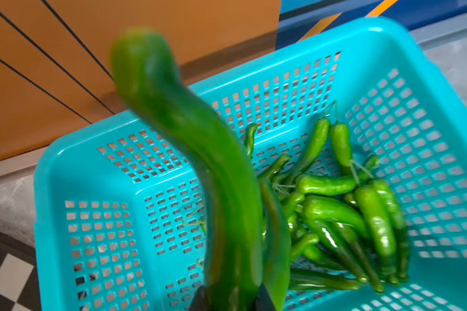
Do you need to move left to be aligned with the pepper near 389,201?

Nope

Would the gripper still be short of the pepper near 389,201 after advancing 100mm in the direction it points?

Yep

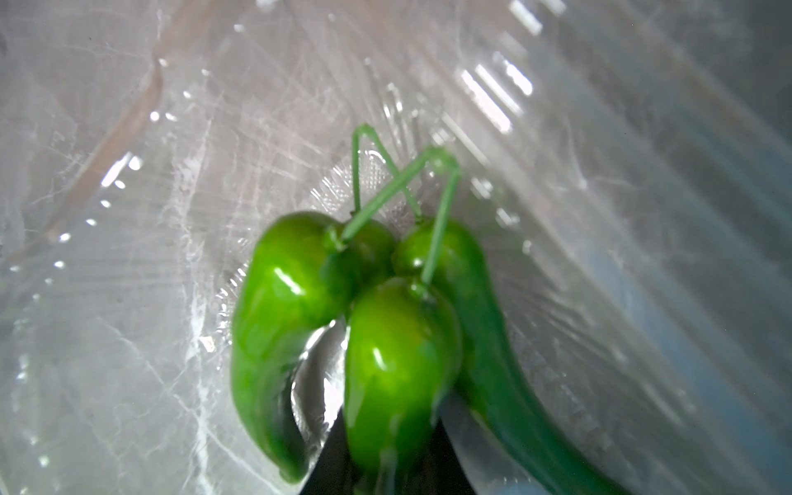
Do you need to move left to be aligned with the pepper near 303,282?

Yep

